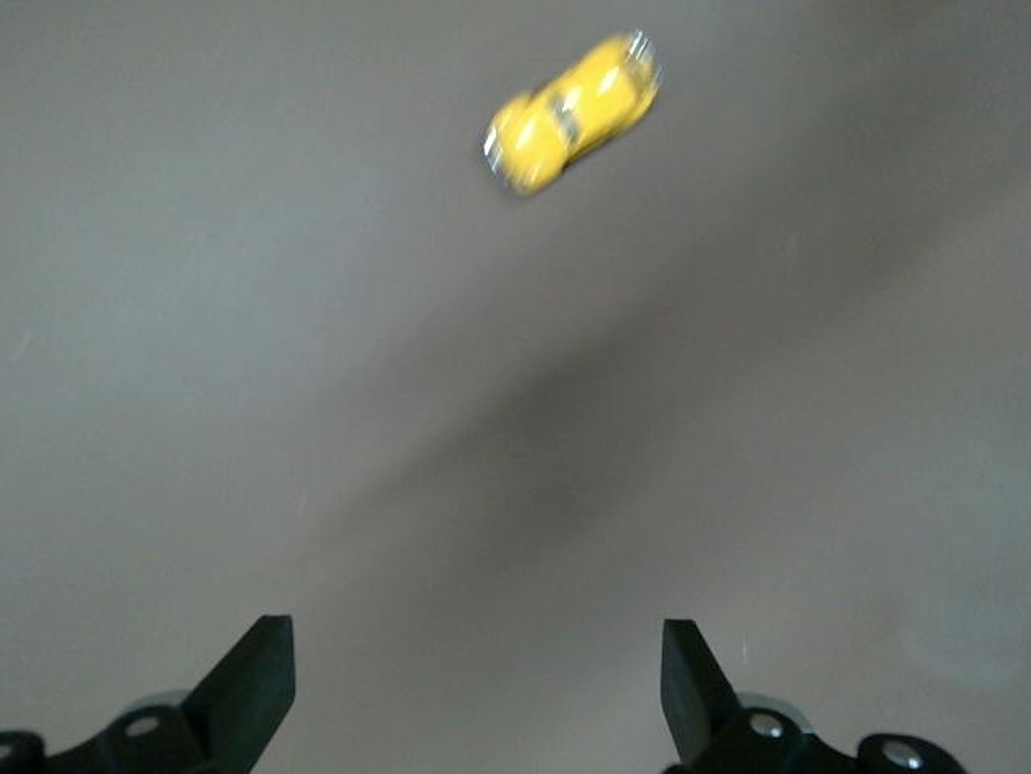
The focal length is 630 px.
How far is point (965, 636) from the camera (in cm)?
53.7
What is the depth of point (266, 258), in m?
0.357
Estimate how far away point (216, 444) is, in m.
0.371
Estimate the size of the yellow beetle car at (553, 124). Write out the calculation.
Actual span ≈ 12.6 cm
Opposite edges: (492, 167), (655, 55)
Apparent span = √((655 − 492)² + (167 − 55)²) = 198 px
